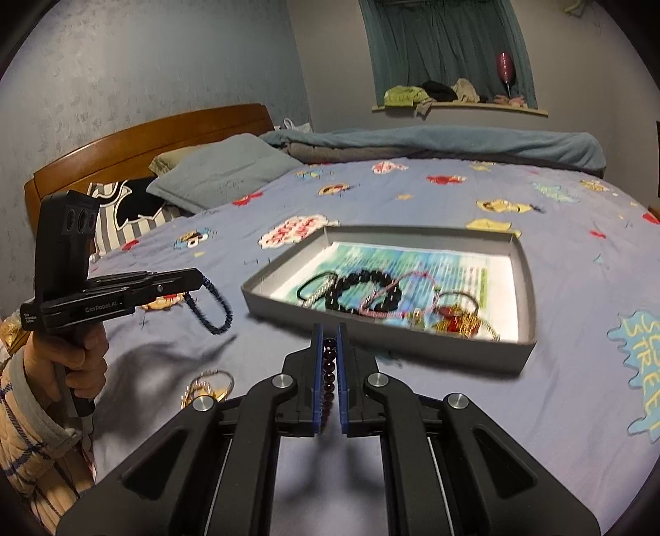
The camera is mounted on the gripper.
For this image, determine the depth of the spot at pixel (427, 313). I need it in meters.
0.230 m

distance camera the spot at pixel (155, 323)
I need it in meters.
0.296 m

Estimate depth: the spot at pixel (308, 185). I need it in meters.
0.856 m

